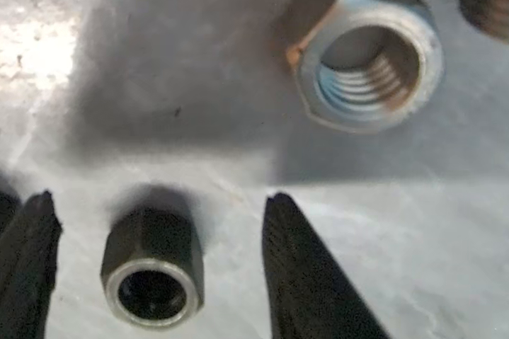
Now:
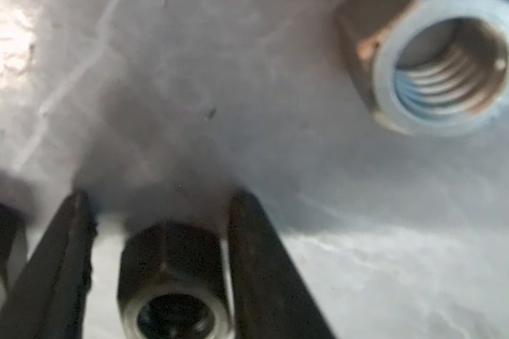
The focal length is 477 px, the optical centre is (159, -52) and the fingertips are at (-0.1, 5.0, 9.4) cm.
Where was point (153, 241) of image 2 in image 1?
[132, 225]
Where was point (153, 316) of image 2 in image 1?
[134, 291]
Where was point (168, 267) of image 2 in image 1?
[144, 249]
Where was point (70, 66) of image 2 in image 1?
[52, 73]
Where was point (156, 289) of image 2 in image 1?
[134, 268]
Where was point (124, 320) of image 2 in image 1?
[107, 295]
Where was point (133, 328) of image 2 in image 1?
[115, 301]
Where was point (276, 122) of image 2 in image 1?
[234, 119]
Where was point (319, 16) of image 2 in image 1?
[263, 25]
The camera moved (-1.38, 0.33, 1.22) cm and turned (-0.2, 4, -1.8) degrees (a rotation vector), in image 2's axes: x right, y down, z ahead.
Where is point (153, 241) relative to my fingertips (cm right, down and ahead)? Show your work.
Same point in image 1: (132, 225)
Lens distortion: small
Without the rotation = (132, 225) rotated by (0.2, -4, 1.8) degrees = (90, 223)
Disparity in x = 90 - 153 = -63 px
Pixels from centre = 90 - 159 = -69 px
Depth = (focal length * move right - pixels from centre * move ahead) / disparity = (477 * (-1.38) - (-69) * 1.22) / (-63) = (-658.26 - (-84.18)) / (-63) = -574.08 / (-63) = 9.1 cm
Right of the camera ~ -0.1 cm
Down from the camera ~ 5.2 cm
From the fingertips = (right, down, depth) - fingertips = (-0.1, 5.2, 9.1) - (-0.1, 5.0, 9.4) = (0.0, 0.2, -0.3) cm
Would closing now pinch that exact spot? yes
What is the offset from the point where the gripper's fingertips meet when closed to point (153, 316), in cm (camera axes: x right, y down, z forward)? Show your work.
Same point in image 1: (134, 291)
Lens distortion: small
Without the rotation = (134, 291) rotated by (0.2, -4, 1.8) degrees = (90, 289)
Disparity in x = 90 - 153 = -63 px
Pixels from centre = 90 - 159 = -69 px
Depth = (focal length * move right - pixels from centre * move ahead) / disparity = (477 * (-1.38) - (-69) * 1.22) / (-63) = (-658.26 - (-84.18)) / (-63) = -574.08 / (-63) = 9.1 cm
Right of the camera ~ -0.1 cm
Down from the camera ~ 6.6 cm
From the fingertips = (right, down, depth) - fingertips = (-0.1, 6.6, 9.1) - (-0.1, 5.0, 9.4) = (0.0, 1.6, -0.3) cm
Would closing now pinch that exact spot? maybe
